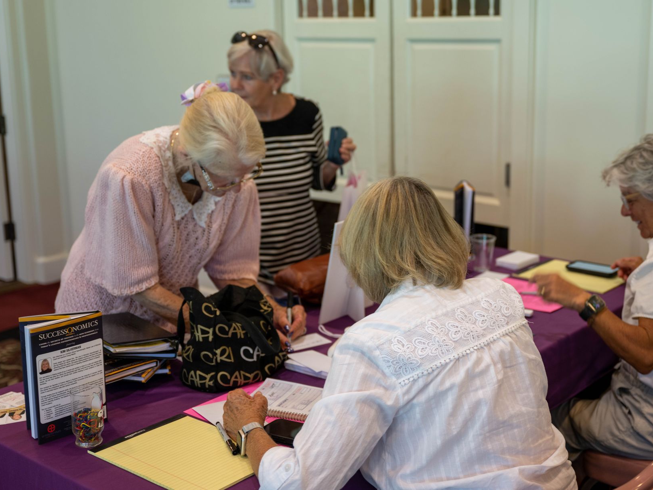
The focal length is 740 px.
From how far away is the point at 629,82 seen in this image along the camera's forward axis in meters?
2.91

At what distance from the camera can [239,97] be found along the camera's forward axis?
205cm

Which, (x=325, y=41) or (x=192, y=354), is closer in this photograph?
(x=192, y=354)

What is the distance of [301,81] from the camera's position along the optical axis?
395cm

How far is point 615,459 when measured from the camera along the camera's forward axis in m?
2.12

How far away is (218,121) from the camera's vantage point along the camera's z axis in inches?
77.9

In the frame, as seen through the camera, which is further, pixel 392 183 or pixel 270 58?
pixel 270 58

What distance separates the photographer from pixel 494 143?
334cm

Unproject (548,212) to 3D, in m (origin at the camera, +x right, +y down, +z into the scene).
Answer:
(0.98, -0.14, 3.26)

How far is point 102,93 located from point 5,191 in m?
0.97

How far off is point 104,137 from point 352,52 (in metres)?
2.00

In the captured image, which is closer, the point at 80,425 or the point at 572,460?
the point at 80,425

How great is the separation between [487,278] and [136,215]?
99cm

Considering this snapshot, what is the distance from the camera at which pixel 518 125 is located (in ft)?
10.6

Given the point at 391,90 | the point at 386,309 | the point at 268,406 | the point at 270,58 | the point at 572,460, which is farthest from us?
the point at 391,90

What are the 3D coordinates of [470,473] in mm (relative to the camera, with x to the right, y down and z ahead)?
(264, 419, 1359)

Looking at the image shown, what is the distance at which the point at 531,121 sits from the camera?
3201 millimetres

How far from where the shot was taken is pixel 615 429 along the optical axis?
212 cm

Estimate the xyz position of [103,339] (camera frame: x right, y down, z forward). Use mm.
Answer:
(-543, 231, 1822)

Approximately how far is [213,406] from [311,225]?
136 centimetres

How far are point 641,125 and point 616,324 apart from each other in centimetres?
127

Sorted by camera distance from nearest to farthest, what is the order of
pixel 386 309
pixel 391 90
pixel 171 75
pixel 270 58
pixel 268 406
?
pixel 386 309 → pixel 268 406 → pixel 270 58 → pixel 391 90 → pixel 171 75

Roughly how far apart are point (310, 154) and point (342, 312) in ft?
2.68
